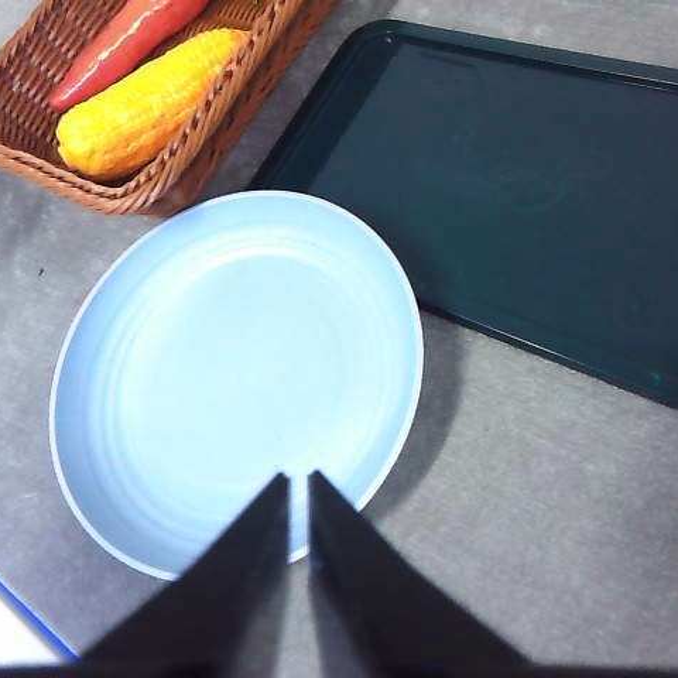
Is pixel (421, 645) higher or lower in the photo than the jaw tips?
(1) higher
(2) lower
(2)
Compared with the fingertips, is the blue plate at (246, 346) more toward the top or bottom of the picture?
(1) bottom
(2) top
(2)
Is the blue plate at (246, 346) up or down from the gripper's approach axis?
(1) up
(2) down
(2)
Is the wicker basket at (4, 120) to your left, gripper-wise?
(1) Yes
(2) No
(1)
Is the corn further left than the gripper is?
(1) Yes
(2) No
(1)
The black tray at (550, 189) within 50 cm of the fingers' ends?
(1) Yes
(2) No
(1)
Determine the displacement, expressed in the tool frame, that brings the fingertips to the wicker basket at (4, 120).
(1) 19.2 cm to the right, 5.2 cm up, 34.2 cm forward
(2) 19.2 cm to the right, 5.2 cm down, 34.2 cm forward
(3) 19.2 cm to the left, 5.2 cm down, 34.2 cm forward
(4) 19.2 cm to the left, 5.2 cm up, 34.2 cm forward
(4)
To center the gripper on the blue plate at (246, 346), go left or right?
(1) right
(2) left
(2)
